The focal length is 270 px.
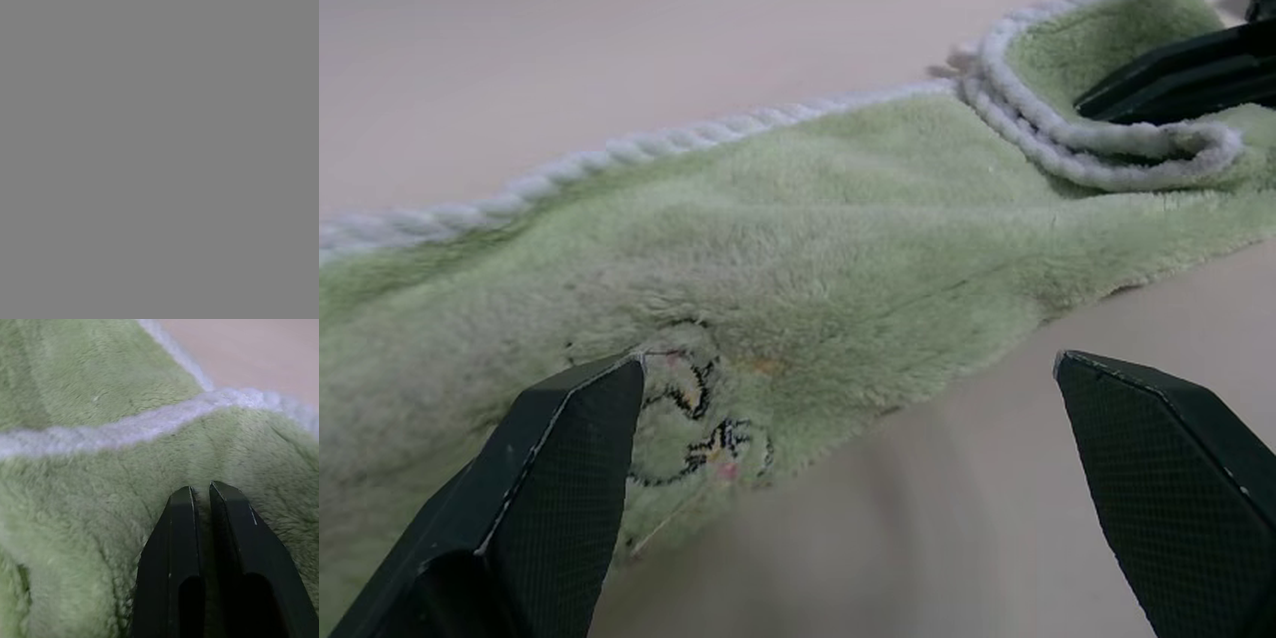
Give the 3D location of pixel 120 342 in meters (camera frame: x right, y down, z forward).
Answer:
(-0.019, -0.066, 0.130)

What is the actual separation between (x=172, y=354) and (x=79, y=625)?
11.9 centimetres

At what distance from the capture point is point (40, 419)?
9.7 centimetres

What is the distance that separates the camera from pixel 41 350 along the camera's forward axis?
4.63 inches

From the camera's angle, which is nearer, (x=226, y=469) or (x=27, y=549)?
(x=27, y=549)

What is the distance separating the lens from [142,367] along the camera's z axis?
12.3 centimetres

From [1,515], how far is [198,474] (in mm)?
62

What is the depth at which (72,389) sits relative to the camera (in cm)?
11.1

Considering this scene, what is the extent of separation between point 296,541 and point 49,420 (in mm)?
92

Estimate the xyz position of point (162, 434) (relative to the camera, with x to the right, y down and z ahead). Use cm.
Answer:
(0.1, -1.7, 10.1)

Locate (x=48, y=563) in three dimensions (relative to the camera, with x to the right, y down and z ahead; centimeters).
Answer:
(-2.7, 2.1, 6.7)

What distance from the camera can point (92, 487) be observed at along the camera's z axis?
0.083m

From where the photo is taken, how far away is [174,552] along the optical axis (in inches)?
2.39

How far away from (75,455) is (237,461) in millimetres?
57

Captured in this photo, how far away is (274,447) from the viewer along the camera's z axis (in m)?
0.098

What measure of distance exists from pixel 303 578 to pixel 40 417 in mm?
100

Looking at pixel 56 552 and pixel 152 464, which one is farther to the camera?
pixel 152 464

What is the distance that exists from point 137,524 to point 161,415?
47mm

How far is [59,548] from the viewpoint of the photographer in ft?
0.224

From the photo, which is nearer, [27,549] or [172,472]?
[27,549]

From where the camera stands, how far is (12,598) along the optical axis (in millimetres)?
68
